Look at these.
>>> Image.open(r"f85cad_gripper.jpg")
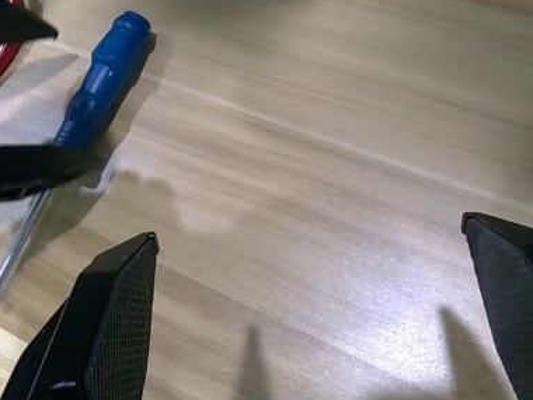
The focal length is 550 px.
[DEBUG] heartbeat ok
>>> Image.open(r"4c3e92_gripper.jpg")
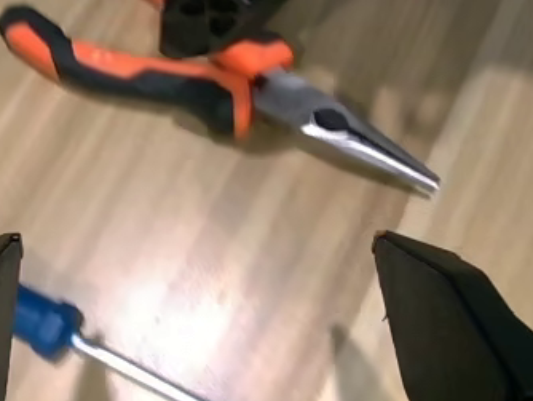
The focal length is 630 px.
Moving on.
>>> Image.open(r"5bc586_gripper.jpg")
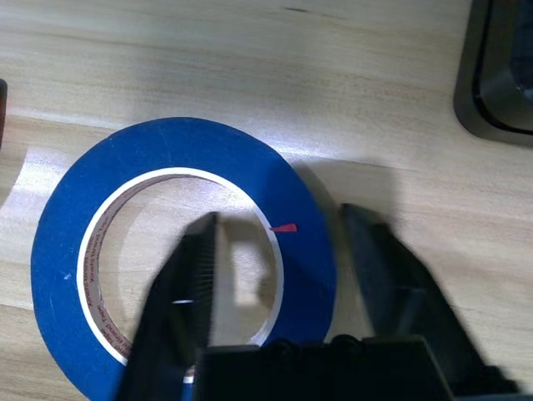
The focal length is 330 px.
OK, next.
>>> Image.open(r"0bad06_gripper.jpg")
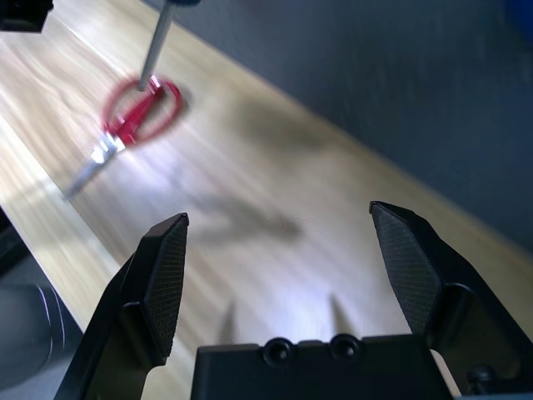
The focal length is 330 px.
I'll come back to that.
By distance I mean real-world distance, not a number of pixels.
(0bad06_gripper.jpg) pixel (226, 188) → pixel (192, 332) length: 5.2 inches
